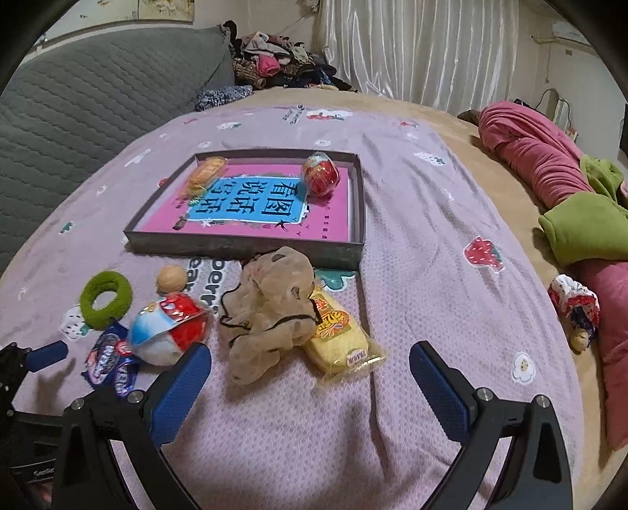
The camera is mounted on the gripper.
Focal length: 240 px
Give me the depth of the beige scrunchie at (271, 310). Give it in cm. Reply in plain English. Measured from the camera, the beige scrunchie at (271, 310) is 12.5 centimeters away.
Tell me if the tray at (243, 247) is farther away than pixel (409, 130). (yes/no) No
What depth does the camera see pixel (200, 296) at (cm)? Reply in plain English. The range from the camera to pixel (200, 296) is 21.5 centimeters.
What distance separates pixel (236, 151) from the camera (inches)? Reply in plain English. Seen from the camera, pixel (236, 151) lies at a depth of 14.9 inches.
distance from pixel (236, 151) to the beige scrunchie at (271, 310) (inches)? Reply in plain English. The estimated distance from the beige scrunchie at (271, 310) to pixel (236, 151) is 14.5 inches.
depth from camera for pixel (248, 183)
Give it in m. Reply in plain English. The distance from the camera to pixel (248, 183) is 0.348 meters.
